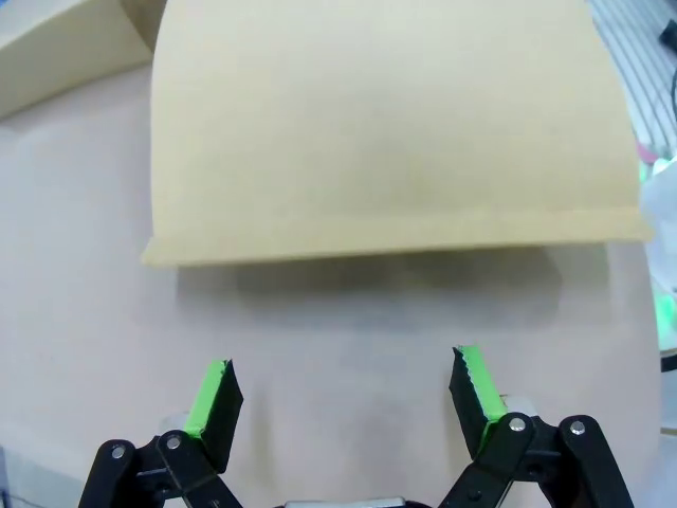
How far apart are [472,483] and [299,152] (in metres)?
0.14

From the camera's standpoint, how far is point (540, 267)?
0.19m

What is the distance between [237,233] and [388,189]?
66 mm

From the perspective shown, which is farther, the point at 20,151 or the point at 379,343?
the point at 20,151

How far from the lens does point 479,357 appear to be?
12.3cm

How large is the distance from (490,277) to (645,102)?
44.9cm

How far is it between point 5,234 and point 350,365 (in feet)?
0.96

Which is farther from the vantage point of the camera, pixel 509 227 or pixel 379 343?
pixel 379 343

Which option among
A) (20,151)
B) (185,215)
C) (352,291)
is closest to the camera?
(185,215)

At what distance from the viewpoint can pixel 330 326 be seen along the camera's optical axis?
19.1 centimetres

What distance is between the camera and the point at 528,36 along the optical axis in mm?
150

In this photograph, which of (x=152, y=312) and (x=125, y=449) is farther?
(x=152, y=312)

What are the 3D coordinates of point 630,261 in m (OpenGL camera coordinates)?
(0.177, -0.001, -0.185)

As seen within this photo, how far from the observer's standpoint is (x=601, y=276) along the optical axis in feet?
0.60

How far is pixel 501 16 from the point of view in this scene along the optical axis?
15.3 centimetres

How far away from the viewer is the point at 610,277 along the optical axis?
18.4 centimetres

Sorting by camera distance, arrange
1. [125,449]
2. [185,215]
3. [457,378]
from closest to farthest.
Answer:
[125,449] → [457,378] → [185,215]

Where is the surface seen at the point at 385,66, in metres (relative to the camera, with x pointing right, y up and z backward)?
(0.021, 0.086, -0.155)

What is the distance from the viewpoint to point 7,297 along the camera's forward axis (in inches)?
8.42

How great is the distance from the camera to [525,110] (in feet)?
0.48

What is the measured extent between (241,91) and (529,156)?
131mm

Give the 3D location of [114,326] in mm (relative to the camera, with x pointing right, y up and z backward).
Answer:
(-133, -40, -200)

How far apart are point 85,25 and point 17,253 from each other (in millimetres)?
180
